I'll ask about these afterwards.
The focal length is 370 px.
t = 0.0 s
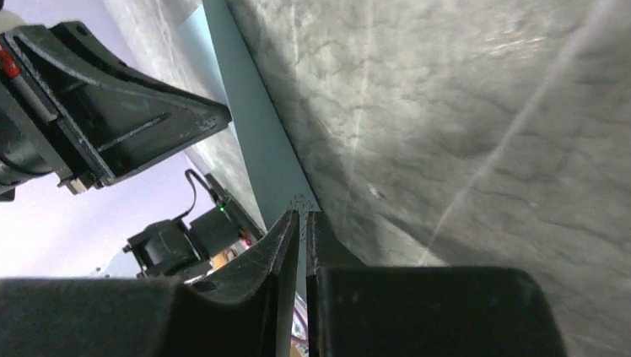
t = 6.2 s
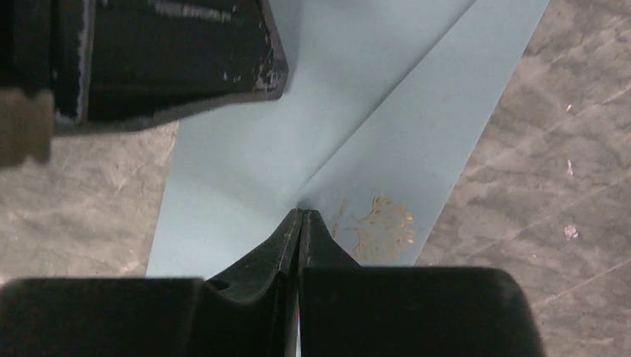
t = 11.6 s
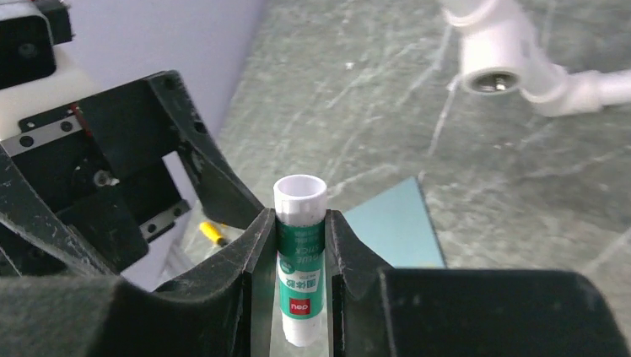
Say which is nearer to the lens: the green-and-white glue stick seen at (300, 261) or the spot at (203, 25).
The green-and-white glue stick seen at (300, 261)

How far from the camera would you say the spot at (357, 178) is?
476 millimetres

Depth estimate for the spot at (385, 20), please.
506 millimetres

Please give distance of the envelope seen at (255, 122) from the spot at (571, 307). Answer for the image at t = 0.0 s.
132 millimetres

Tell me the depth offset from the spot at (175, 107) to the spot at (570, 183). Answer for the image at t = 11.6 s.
78 millimetres

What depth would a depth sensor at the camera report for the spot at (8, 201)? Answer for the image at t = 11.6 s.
165 millimetres

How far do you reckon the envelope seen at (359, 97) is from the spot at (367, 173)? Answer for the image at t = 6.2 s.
30 millimetres

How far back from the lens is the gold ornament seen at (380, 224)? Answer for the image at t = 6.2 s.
153 millimetres

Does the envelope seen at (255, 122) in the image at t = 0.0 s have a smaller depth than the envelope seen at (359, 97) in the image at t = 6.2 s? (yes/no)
No

